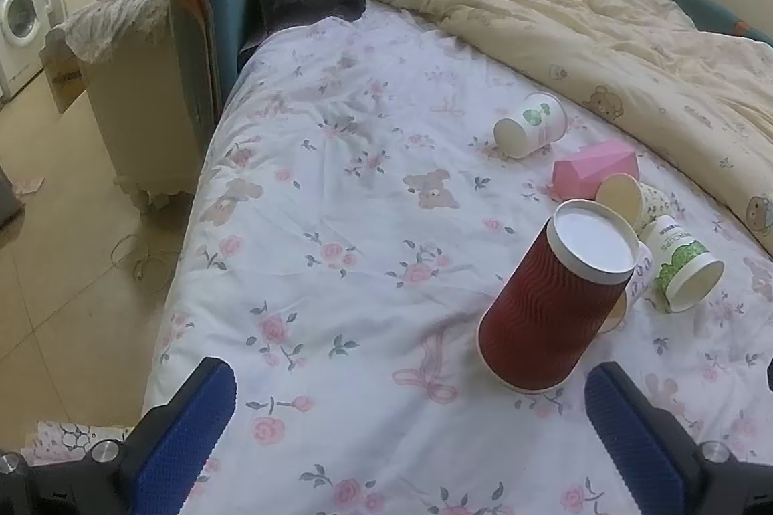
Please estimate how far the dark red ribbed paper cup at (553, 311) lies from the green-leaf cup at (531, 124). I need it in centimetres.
About 28.6 centimetres apart.

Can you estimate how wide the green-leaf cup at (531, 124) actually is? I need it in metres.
0.057 metres, roughly.

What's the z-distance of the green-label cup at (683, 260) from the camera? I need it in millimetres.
Roughly 321 millimetres from the viewpoint.

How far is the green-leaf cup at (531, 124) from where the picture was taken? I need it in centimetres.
I'd estimate 44.6 centimetres.

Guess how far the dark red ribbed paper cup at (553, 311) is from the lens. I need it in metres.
It's 0.228 metres away.

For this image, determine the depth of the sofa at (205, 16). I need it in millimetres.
The depth is 409 millimetres.

